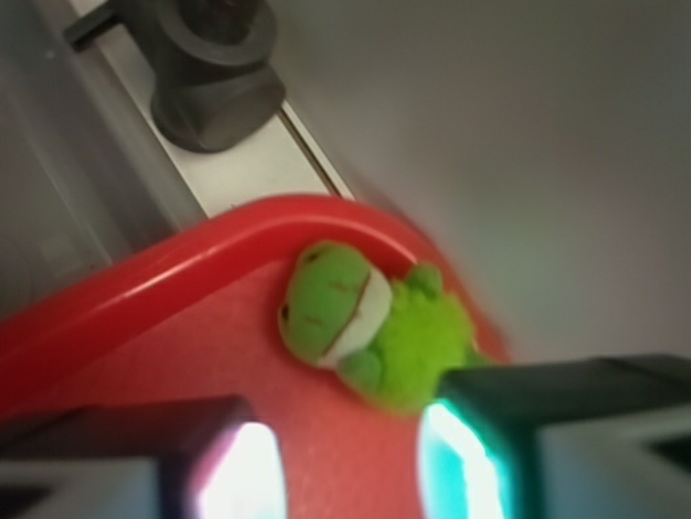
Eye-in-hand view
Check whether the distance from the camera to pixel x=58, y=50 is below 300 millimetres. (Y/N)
Y
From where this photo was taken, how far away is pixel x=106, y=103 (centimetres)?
15 centimetres
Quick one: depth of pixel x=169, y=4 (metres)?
0.12 metres
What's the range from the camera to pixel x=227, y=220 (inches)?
5 inches
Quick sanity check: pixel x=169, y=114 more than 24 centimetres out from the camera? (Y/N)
N
